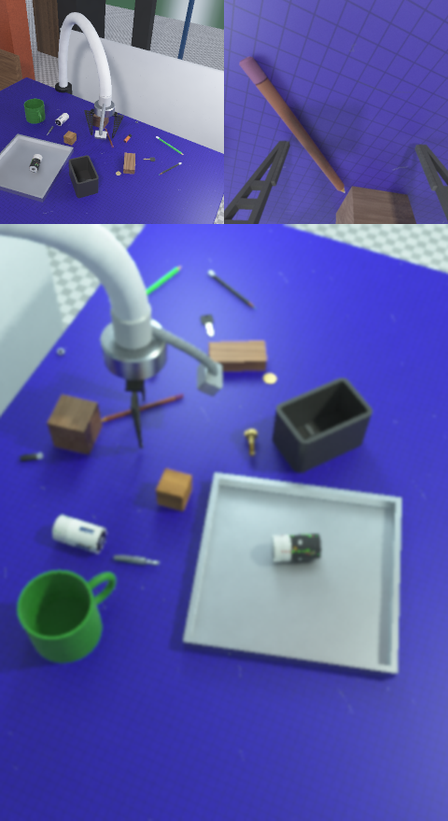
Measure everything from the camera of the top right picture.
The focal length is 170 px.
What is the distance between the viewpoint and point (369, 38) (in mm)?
78

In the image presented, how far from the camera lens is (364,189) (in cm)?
15.7

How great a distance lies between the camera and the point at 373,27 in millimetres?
75

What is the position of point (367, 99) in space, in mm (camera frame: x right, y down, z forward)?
(18, -8, 100)

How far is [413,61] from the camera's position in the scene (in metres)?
0.084

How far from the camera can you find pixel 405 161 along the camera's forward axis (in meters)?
0.134

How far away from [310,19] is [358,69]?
3.3 cm

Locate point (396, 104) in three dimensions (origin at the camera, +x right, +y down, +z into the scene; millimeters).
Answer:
(36, -5, 101)

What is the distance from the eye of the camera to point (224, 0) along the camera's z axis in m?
0.071

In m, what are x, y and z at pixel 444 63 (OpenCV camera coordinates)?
(0.056, -0.025, 0.084)

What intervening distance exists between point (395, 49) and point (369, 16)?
0.066ft

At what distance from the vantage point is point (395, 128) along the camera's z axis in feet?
0.371

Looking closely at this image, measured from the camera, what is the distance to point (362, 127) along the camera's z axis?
0.113 metres

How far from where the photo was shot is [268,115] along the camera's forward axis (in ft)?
0.358
